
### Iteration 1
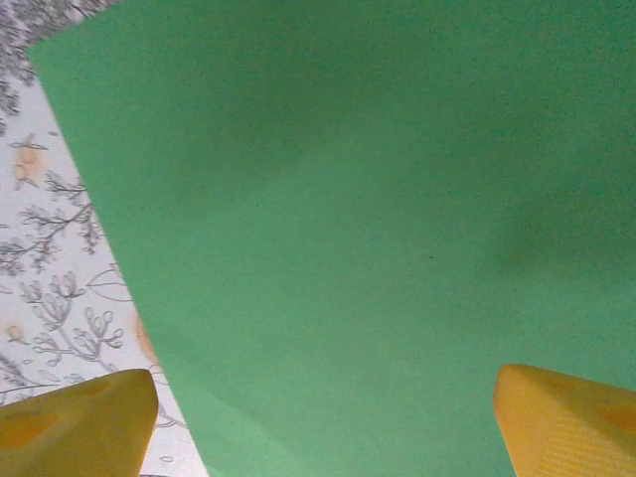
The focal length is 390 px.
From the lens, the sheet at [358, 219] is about 122 millimeters away.

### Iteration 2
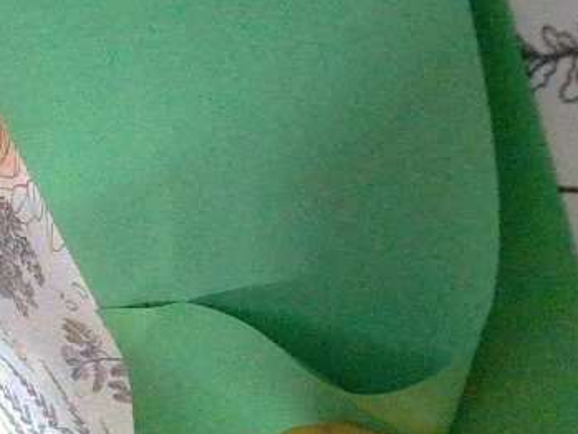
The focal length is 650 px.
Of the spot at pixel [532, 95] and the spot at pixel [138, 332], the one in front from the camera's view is the spot at pixel [532, 95].
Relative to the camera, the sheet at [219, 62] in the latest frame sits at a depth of 77 millimeters.

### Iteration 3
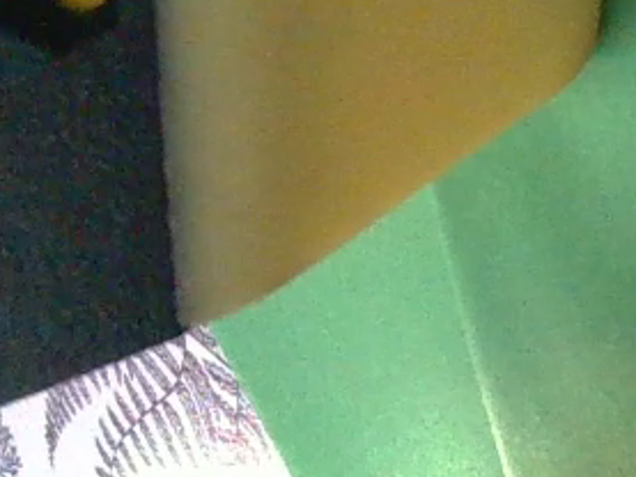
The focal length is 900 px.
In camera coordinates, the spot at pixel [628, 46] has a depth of 67 millimeters.
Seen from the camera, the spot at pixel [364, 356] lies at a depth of 101 millimeters.
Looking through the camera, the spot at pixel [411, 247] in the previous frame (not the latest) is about 68 millimeters away.
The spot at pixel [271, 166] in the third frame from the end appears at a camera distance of 124 millimeters.
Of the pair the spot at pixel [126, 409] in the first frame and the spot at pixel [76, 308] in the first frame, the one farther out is the spot at pixel [76, 308] in the first frame.
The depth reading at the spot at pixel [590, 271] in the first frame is 110 millimeters.
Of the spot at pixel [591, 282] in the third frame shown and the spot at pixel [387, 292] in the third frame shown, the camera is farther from the spot at pixel [387, 292] in the third frame shown.
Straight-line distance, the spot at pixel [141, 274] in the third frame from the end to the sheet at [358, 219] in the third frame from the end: 89 millimeters.
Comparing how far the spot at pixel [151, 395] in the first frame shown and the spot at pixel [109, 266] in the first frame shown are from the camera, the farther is the spot at pixel [109, 266] in the first frame shown.
